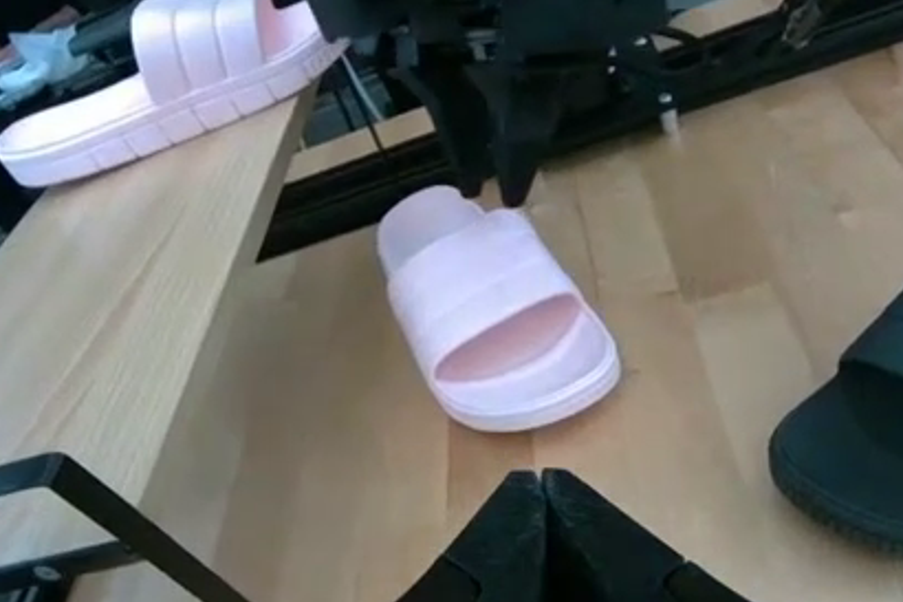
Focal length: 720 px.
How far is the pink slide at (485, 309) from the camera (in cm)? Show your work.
Physical span ≈ 9.1 cm
Endpoints: (414, 354), (558, 264)
Apparent span = √((558 - 414)² + (354 - 264)²) = 170 px
Distance from the camera = focal length × physical span / apparent span = 720 × 9.1 / 170 = 38.5 cm
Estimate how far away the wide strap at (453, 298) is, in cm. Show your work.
Physical span ≈ 9.2 cm
Endpoints: (401, 328), (545, 247)
Apparent span = √((545 - 401)² + (328 - 247)²) = 165 px
Distance from the camera = focal length × physical span / apparent span = 720 × 9.2 / 165 = 40.1 cm
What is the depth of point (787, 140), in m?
0.467
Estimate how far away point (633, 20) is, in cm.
28.0
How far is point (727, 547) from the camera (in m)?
0.295
